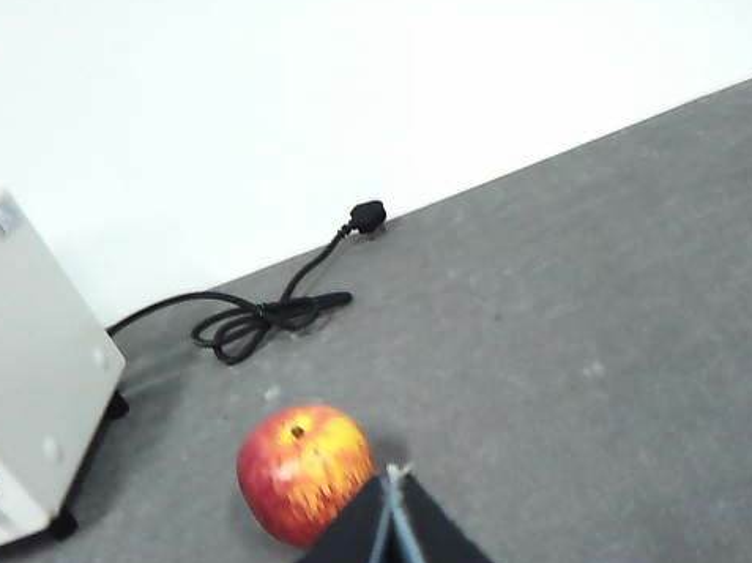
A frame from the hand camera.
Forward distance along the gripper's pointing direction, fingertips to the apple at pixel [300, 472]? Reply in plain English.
Ignoring sideways offset, the apple at pixel [300, 472] is ahead of the fingertips along the gripper's axis by 20.4 centimetres.
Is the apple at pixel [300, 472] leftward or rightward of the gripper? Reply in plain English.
In this image, the apple at pixel [300, 472] sits on the gripper's left.
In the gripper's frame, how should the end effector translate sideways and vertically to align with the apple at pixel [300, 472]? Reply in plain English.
To line the gripper up with the apple at pixel [300, 472] in its own frame, it should move 4.8 centimetres to the left and 11.7 centimetres down.
